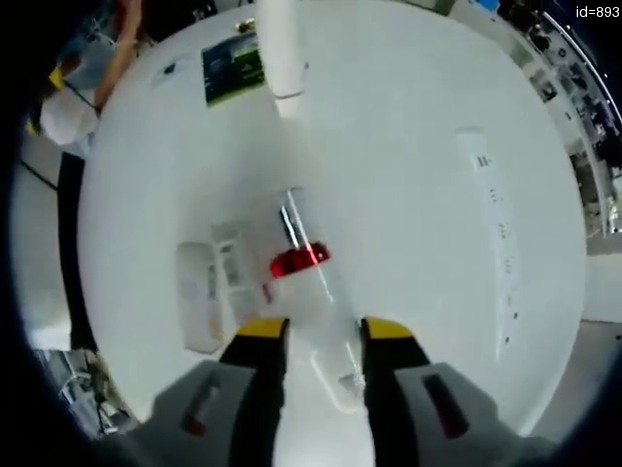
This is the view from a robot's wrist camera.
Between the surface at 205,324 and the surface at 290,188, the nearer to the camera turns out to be the surface at 205,324.
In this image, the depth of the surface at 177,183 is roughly fifteen centimetres.
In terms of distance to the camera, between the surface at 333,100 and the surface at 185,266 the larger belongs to the surface at 333,100.
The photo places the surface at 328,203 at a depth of sixteen centimetres.
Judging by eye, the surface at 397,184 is sixteen centimetres from the camera.
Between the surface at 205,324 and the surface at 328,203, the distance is thirteen centimetres.
